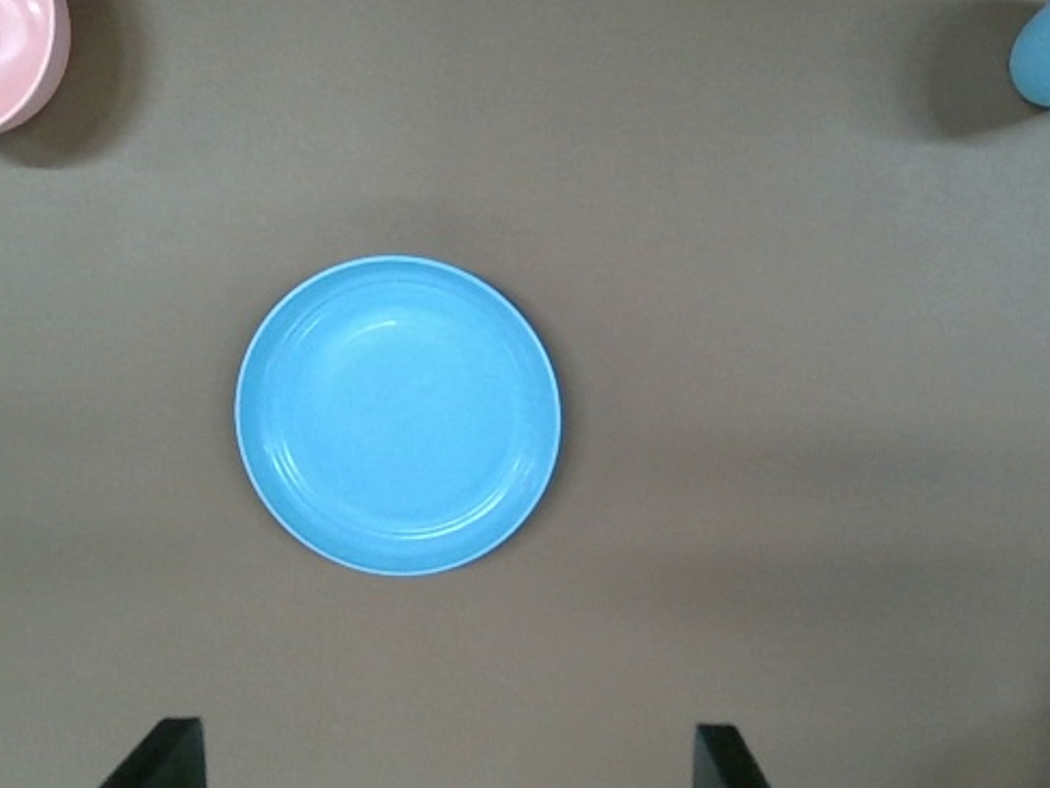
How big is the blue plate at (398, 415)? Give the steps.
Physical size ~ 20.1 cm
Edge pixels: (235, 416), (561, 416)
Apparent size = 561 - 235 = 326 px
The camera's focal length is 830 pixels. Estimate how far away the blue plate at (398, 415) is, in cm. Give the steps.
Depth = focal length * physical size / apparent size = 830 * 20.1 / 326 = 51.2 cm
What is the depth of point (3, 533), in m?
0.549
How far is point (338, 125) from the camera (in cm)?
49.4
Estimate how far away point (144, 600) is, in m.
0.557
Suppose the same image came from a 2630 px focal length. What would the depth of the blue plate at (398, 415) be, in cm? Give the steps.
Depth = focal length * physical size / apparent size = 2630 * 20.1 / 326 = 162.2 cm
